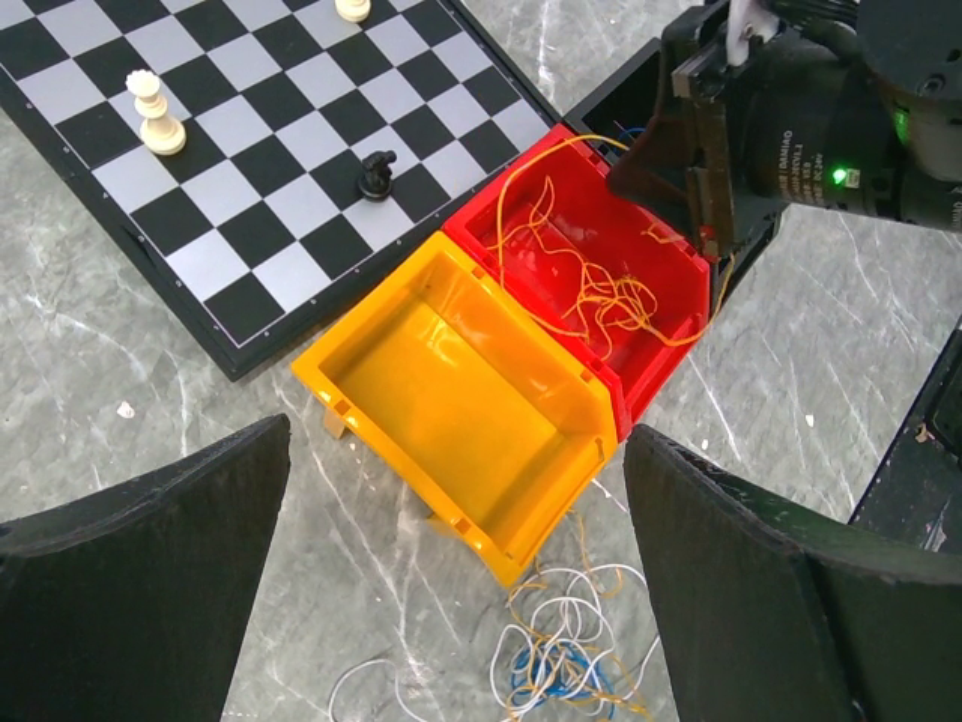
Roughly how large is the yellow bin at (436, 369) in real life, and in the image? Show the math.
Real span ≈ 17.6 cm
Edge pixels: (366, 297), (571, 503)
Span in pixels = √((571 - 366)² + (503 - 297)²) = 291 px
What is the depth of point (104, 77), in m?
0.372
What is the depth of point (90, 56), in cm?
37.3
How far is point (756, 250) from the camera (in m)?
0.463
